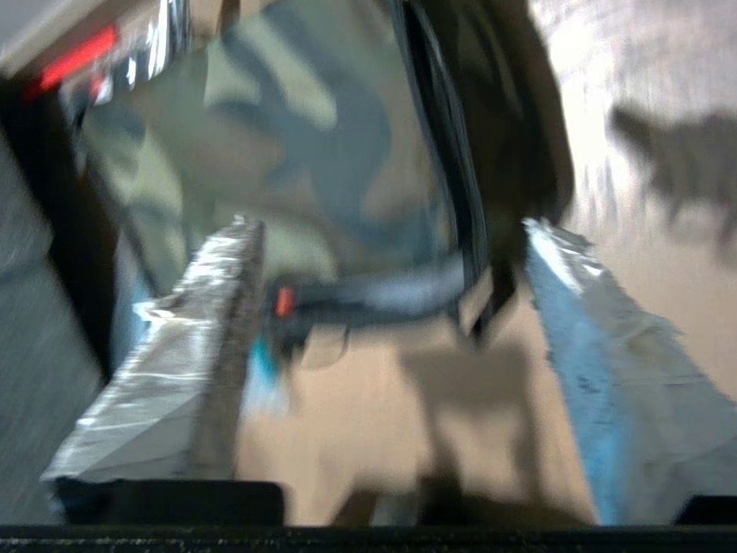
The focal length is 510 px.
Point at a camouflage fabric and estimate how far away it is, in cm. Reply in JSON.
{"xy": [269, 132], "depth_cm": 34.7}
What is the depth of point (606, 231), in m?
0.426
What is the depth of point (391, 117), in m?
0.300
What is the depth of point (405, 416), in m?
0.593
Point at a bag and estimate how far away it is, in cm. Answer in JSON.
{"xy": [339, 124], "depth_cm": 31.7}
